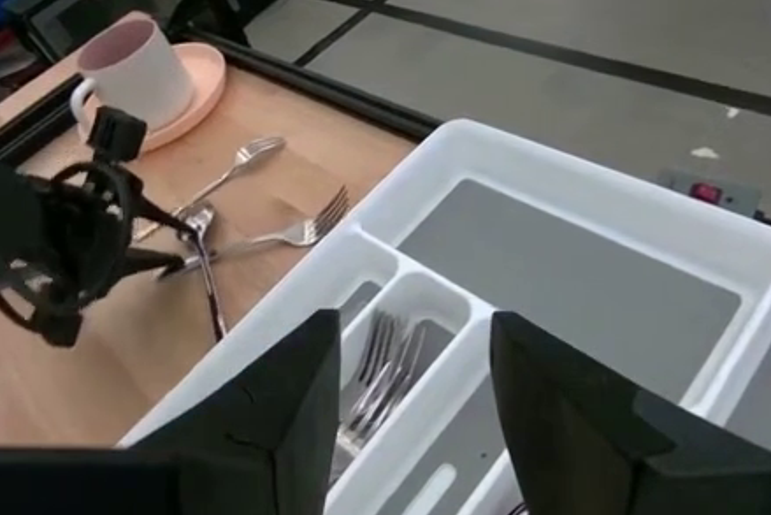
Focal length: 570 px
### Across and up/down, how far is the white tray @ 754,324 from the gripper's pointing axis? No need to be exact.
Go 20 cm right and 10 cm down.

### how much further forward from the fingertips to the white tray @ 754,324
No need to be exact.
17 cm in the pointing direction.

